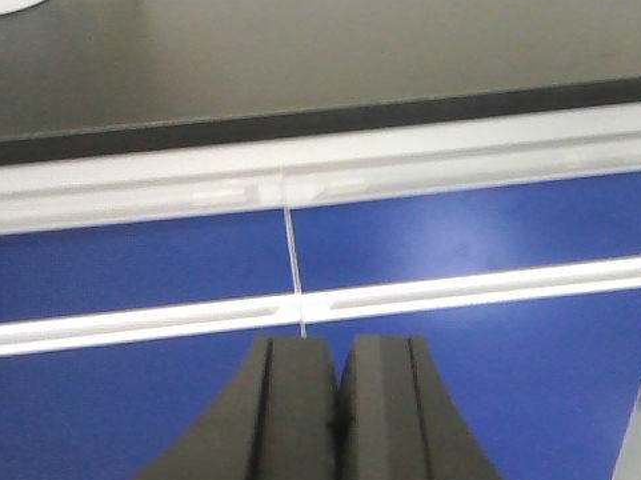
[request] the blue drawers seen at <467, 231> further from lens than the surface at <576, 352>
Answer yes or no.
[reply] No.
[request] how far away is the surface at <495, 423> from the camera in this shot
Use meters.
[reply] 0.821 m from the camera.
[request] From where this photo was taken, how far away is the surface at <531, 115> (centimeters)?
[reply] Maybe 50.5 cm.
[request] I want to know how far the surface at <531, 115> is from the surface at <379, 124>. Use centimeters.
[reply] My estimate is 11.9 cm.
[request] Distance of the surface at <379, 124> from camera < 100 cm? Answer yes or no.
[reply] Yes.
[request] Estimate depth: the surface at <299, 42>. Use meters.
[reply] I'd estimate 0.600 m.
